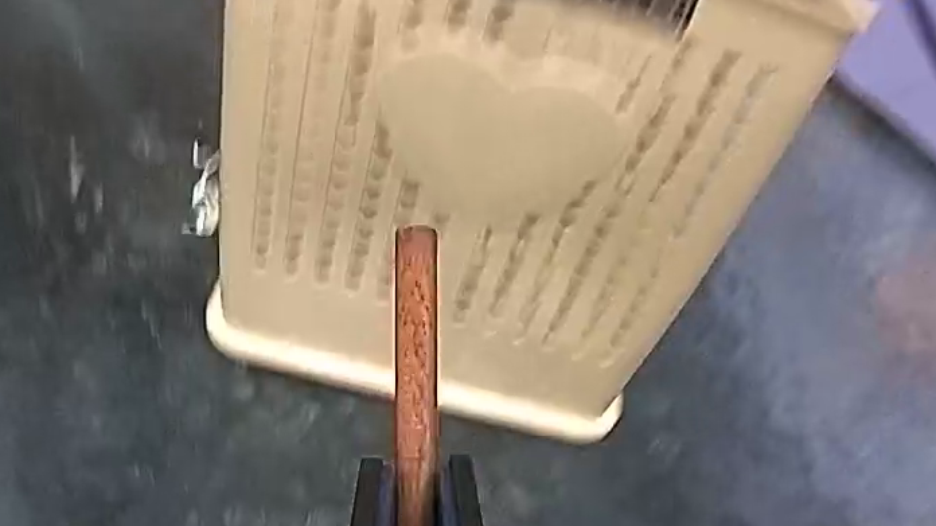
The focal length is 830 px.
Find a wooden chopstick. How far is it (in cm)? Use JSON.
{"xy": [417, 433], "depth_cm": 12.5}
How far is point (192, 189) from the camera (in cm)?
30.6
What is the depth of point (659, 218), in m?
0.20
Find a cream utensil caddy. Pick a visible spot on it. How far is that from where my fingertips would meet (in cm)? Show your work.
Where the fingertips would meet: pixel (418, 482), depth ~ 13.1 cm
Cream utensil caddy: pixel (506, 63), depth ~ 17.2 cm
Forward = object depth - fingertip depth = 17.2 - 13.1 = 4.1 cm
Right of the fingertips ~ 1.9 cm
Down from the fingertips ~ -7.8 cm
Total distance = sqrt(forward**2 + right**2 + down**2) = sqrt(4.1**2 + 1.9**2 + (-7.8)**2) = 9.0 cm
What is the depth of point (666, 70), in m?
0.17
